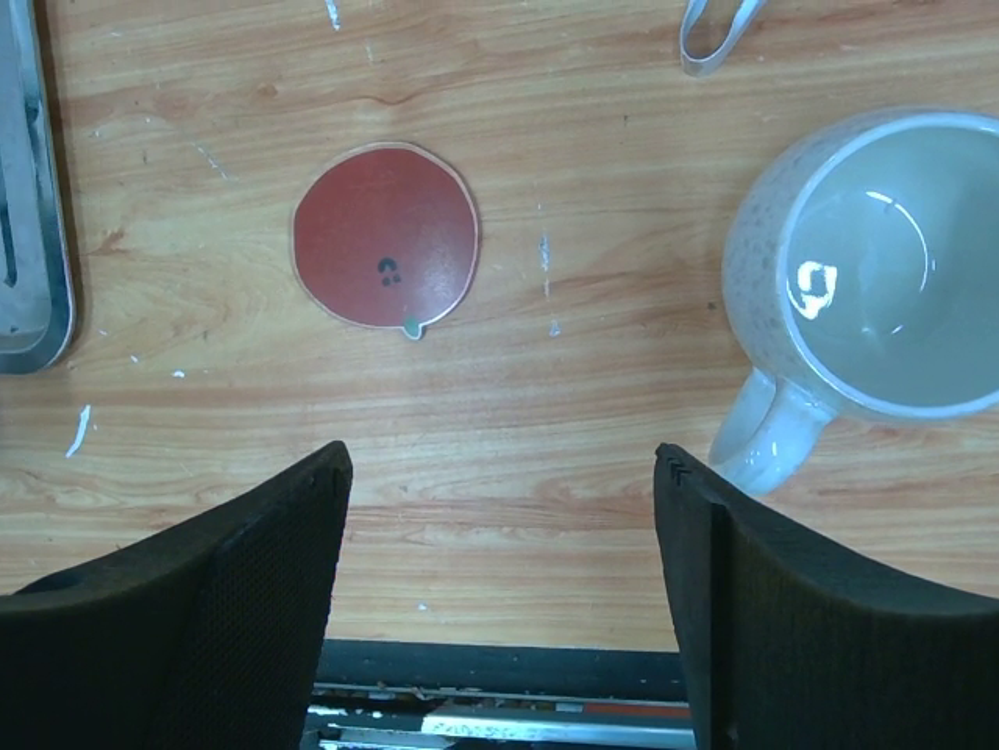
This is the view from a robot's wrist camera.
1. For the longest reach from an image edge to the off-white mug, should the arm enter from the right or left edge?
Left.
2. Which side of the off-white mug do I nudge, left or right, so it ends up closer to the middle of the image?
Right.
